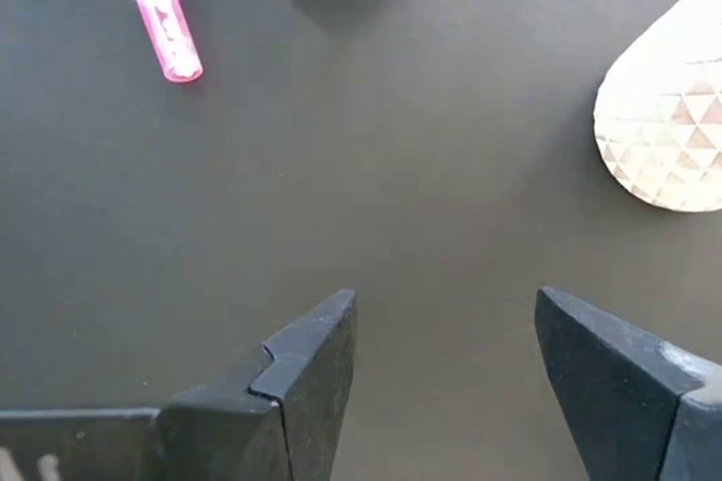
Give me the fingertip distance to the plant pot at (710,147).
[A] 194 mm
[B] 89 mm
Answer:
[A]
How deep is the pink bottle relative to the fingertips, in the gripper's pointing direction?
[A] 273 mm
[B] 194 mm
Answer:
[B]
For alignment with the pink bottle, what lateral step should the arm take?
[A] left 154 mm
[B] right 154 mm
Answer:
[A]
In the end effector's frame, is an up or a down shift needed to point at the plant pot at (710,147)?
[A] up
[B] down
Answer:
[A]
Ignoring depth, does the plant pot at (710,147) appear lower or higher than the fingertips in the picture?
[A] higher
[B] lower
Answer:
[A]
